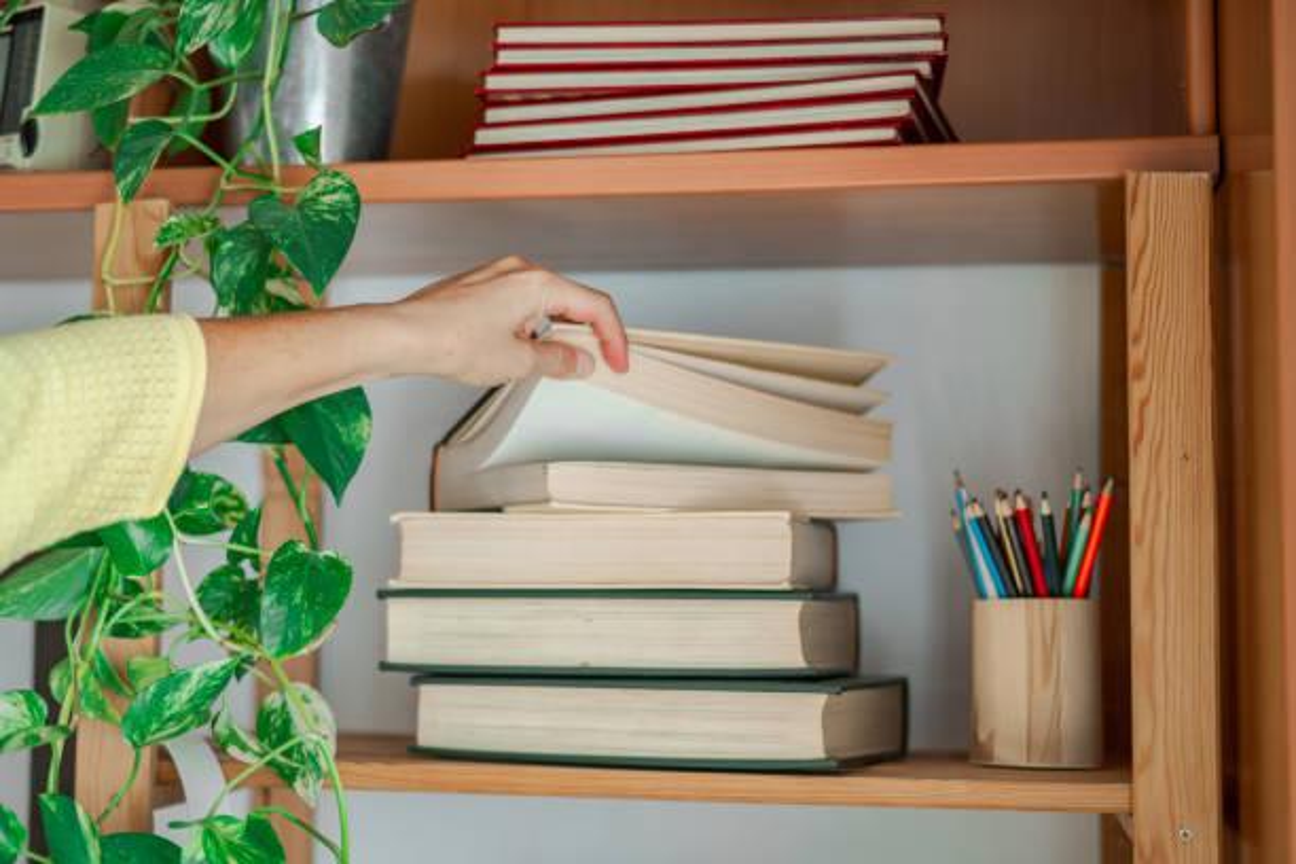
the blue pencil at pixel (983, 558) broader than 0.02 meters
No
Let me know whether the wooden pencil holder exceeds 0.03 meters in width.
Yes
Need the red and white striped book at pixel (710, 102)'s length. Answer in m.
Around 0.25 meters
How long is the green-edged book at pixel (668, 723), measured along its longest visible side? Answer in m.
Around 0.26 meters
